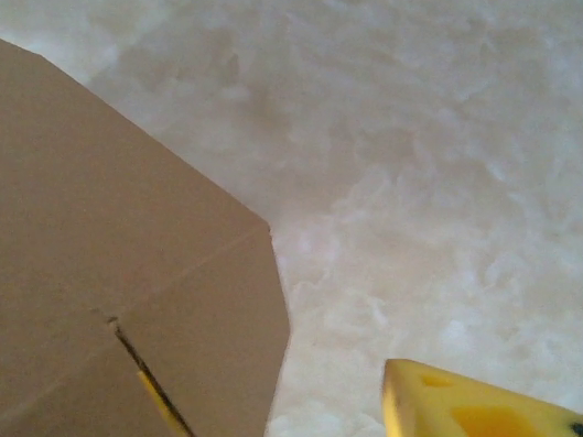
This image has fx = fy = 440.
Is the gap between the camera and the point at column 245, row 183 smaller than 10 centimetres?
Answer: no
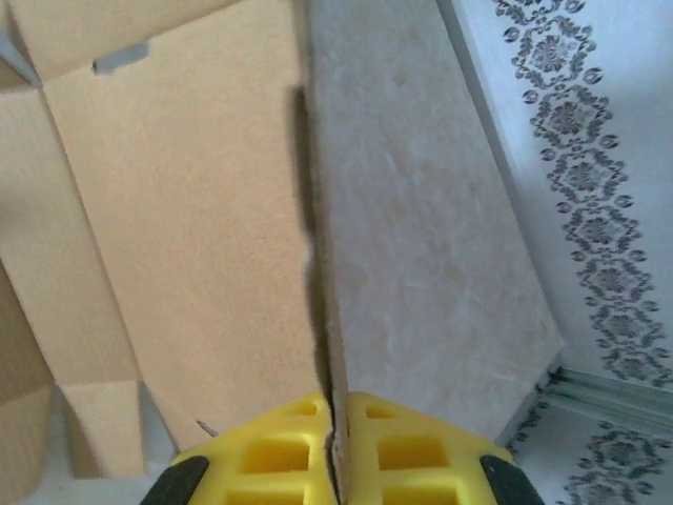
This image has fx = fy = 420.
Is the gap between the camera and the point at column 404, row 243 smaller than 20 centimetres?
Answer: no
